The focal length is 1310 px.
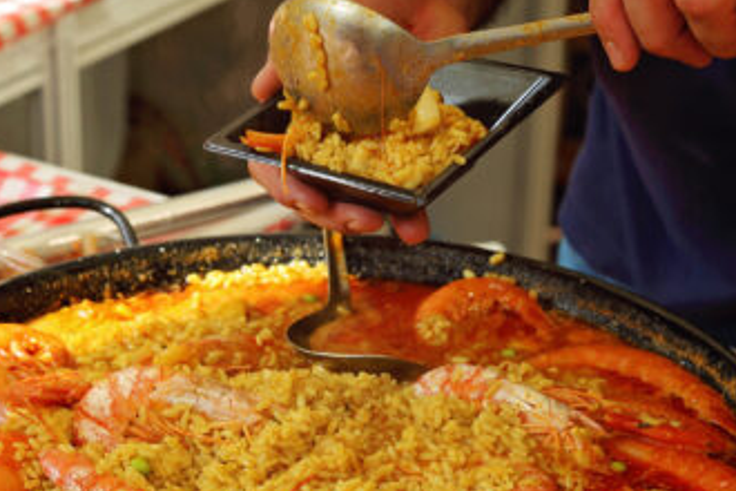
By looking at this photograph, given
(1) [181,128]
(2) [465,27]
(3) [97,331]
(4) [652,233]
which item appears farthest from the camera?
(1) [181,128]

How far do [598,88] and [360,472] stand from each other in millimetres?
1390

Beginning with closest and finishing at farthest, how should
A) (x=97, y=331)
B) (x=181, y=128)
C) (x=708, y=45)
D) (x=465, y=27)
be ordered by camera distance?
1. (x=708, y=45)
2. (x=97, y=331)
3. (x=465, y=27)
4. (x=181, y=128)

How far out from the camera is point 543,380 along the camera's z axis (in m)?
1.76

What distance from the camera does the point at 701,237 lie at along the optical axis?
8.07 ft

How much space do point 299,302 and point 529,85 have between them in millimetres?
470

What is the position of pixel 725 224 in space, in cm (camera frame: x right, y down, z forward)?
(64, -4, 241)

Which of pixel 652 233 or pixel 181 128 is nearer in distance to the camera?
pixel 652 233

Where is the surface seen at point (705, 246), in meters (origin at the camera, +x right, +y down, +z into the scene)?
(0.62, 0.00, 2.46)

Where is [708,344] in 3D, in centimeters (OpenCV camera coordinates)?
(44, 13, 173)

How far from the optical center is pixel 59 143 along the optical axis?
3769 mm

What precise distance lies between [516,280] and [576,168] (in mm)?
962

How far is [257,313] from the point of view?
6.34 ft

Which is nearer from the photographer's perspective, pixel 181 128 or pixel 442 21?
pixel 442 21

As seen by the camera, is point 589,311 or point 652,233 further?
point 652,233

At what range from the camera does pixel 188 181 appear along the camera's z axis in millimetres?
4577

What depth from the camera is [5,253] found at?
216 centimetres

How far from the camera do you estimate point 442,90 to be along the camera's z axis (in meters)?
1.87

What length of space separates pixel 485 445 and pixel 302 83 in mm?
536

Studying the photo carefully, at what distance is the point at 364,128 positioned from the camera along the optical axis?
1.73 metres

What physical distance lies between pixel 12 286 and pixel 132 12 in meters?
2.22

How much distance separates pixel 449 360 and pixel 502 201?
133 inches

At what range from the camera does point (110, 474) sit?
1.50 metres
